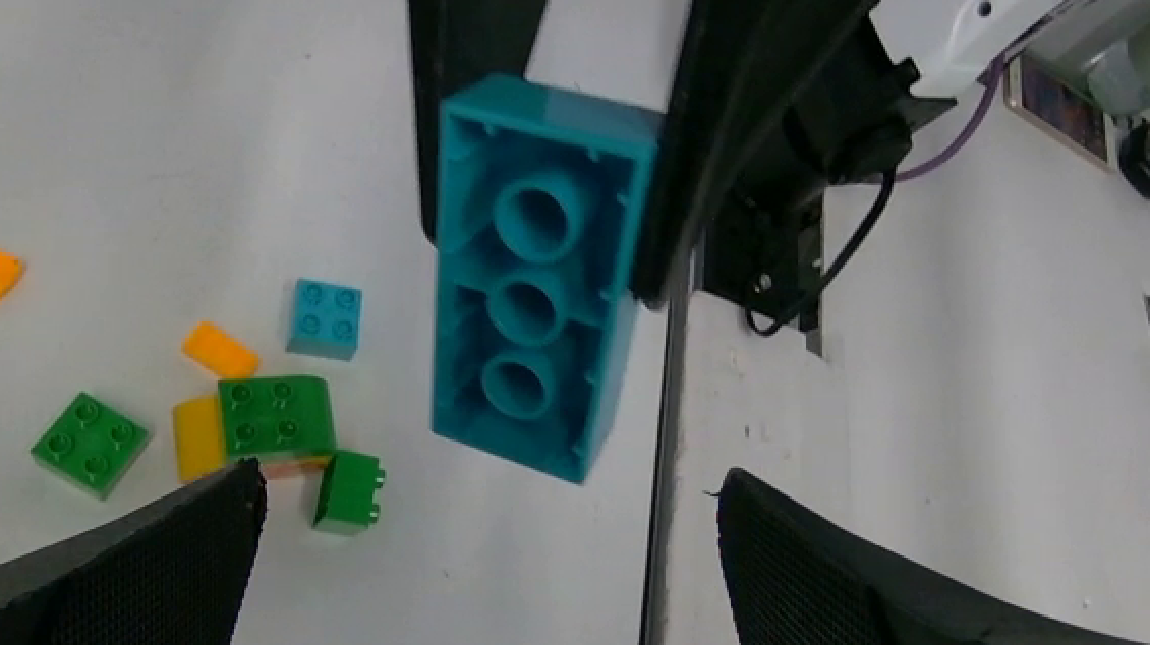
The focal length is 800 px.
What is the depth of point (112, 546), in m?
0.101
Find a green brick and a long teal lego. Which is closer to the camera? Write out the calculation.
Green brick: at (92, 444), depth: about 32.3 cm
Long teal lego: at (544, 167), depth: about 11.9 cm
Depths: 11.9 < 32.3
Closer to the camera: long teal lego
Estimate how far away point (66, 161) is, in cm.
37.4
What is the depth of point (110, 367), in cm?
35.3
